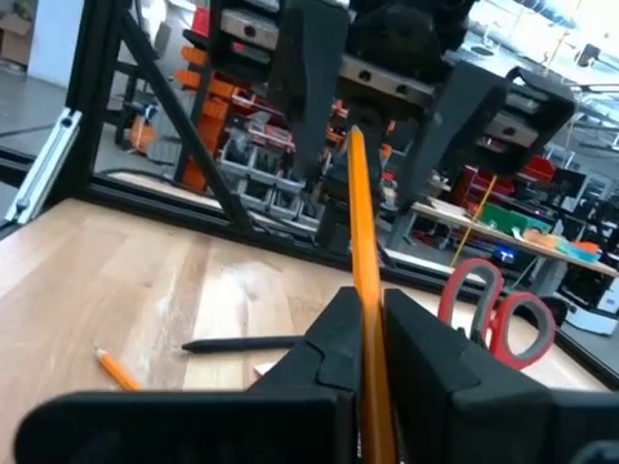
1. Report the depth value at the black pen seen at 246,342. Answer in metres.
0.351 m.
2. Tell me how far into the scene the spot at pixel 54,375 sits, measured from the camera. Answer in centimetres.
26.2 cm.
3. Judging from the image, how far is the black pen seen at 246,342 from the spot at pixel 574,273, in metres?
4.250 m.
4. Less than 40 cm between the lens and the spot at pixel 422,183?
Yes.
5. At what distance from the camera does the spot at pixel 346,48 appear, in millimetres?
207 mm.
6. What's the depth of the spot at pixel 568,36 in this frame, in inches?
170.5 in.
